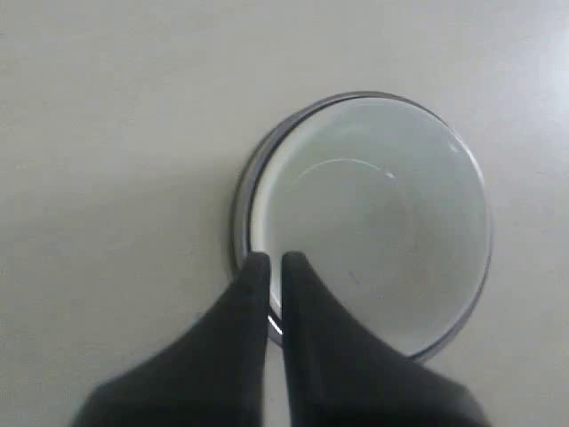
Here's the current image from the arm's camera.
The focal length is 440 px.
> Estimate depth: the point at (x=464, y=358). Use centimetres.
32.1 centimetres
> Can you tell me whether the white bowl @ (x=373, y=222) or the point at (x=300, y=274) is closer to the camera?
the point at (x=300, y=274)
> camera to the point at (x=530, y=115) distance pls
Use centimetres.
36.5 centimetres
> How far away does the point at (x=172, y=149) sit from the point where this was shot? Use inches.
10.5 inches
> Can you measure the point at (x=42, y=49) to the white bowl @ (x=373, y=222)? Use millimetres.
229 millimetres
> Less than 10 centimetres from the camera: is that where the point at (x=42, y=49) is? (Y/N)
N
